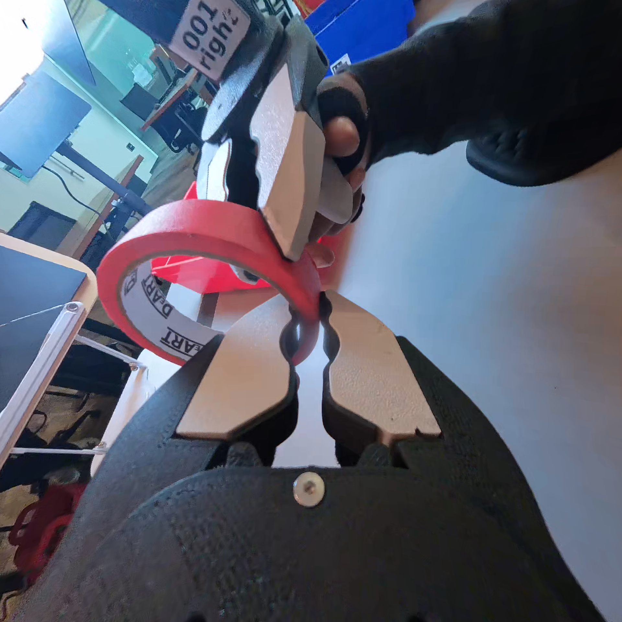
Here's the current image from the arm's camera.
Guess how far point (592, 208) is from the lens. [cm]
21.5 cm

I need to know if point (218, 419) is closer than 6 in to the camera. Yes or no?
yes

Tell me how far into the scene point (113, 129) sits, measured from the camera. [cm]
475.8 cm

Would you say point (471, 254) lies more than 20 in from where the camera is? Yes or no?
no

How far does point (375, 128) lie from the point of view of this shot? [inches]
7.6 in

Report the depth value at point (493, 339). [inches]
8.3 in

